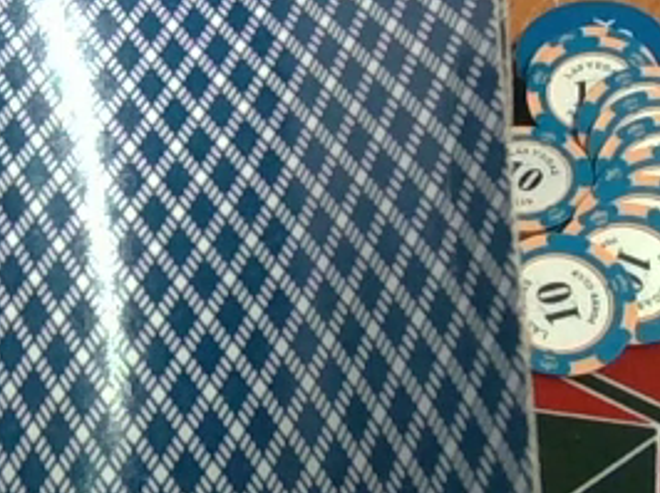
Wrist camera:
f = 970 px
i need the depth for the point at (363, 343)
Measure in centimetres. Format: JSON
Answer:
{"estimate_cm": 7.2}
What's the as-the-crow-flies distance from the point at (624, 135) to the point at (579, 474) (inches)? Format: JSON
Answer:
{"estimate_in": 4.0}
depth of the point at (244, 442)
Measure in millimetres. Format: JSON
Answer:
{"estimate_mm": 71}
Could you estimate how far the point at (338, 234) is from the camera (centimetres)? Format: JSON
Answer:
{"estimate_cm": 7.4}
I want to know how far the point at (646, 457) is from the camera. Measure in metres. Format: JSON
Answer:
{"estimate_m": 0.272}
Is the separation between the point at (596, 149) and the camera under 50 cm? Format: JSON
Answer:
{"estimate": true}
